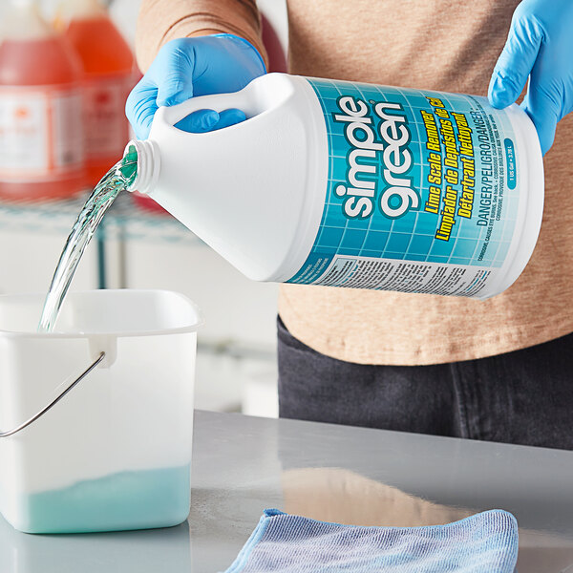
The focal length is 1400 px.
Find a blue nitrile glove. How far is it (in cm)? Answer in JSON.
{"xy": [194, 79], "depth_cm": 107.0}
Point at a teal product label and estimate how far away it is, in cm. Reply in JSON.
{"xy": [413, 191], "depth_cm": 95.6}
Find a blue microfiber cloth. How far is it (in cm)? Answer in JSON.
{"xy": [378, 546], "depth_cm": 91.6}
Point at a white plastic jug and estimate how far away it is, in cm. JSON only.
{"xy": [354, 185], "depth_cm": 94.2}
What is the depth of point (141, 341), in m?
0.942
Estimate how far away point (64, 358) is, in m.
0.930
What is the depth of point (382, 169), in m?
0.947
